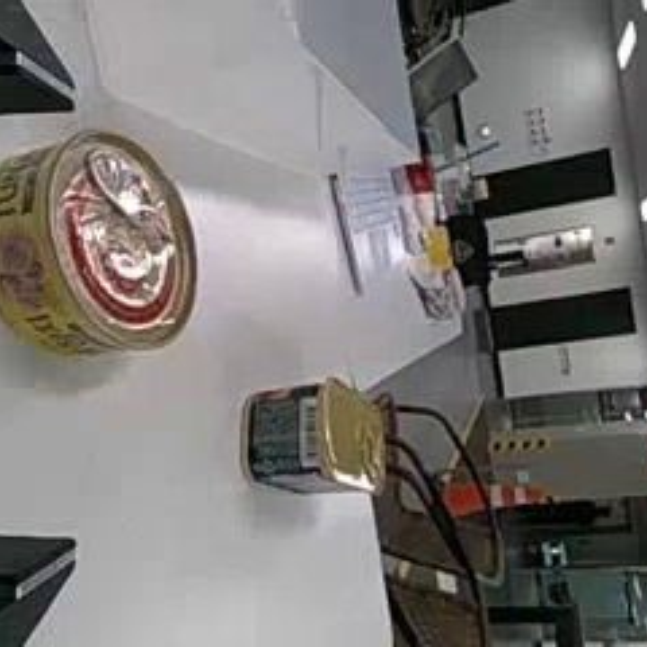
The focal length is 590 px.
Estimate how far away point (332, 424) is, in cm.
31.2
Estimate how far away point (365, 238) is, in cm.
96.6
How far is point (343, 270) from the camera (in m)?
0.86
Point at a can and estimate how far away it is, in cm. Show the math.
Location: (84, 249)
Opposite edges: (72, 139), (94, 354)
Apparent span = √((94 − 72)² + (354 − 139)²) = 216 px
True span ≈ 6.9 cm
Distance from the camera = focal length × true span / apparent span = 590 × 6.9 / 216 = 18.8 cm
